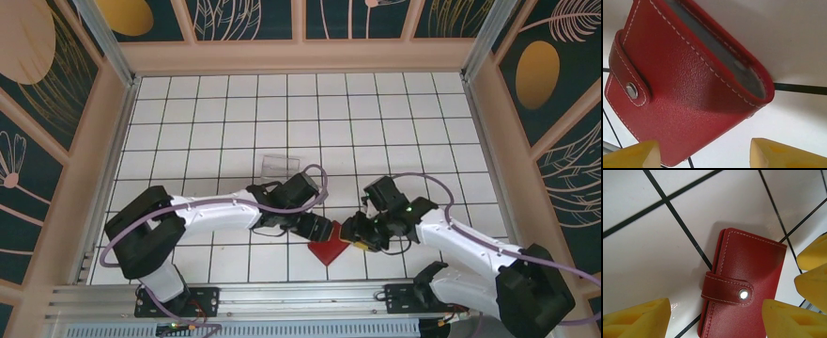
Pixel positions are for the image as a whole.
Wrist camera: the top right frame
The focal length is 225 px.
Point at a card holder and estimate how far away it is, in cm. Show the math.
Location: (682, 94)
Endpoints: (623, 28), (728, 129)
Size in the image = √((728 - 623)² + (129 - 28)²) = 146 px
True size ≈ 7.3 cm
Distance from the camera = focal length × true size / size in the image = 225 × 7.3 / 146 = 11.2 cm
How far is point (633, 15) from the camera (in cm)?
10.7
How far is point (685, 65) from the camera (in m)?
0.098
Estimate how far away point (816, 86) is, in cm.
9.3
